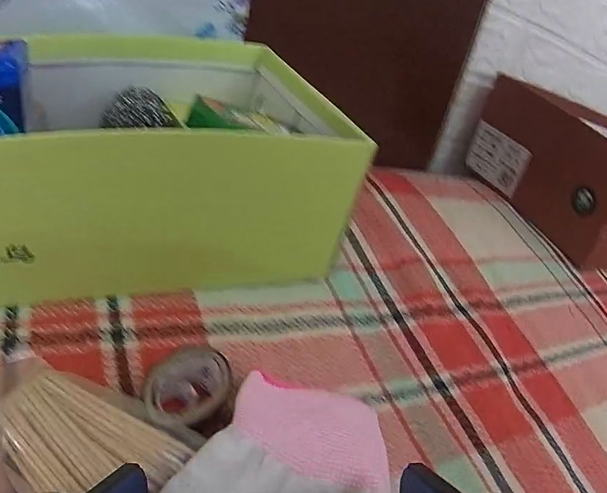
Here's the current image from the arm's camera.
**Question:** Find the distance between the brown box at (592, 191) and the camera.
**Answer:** It's 39.2 centimetres away.

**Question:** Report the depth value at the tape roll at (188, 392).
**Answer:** About 18.9 centimetres.

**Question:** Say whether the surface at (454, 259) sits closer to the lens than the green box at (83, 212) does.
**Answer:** Nope.

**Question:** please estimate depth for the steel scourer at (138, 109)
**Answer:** Roughly 28.0 centimetres.

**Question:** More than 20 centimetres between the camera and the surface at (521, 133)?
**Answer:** Yep.

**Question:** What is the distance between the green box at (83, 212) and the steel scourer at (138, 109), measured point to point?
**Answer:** 9.8 centimetres

